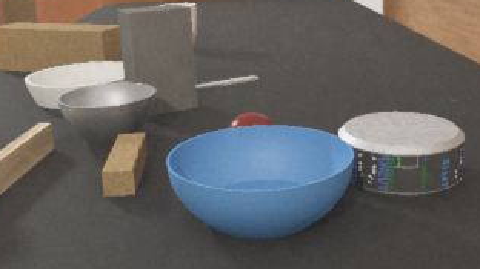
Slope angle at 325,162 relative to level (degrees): 64
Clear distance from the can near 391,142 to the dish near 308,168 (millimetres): 11
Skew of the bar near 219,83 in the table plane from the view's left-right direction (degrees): 26
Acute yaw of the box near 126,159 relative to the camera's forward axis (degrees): 2
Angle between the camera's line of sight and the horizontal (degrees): 18
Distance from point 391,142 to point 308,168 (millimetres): 59
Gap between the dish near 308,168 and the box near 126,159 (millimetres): 38
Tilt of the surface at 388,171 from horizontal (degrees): 90
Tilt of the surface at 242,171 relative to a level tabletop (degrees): 50
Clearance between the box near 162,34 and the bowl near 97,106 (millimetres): 14
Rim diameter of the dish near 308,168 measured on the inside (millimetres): 111
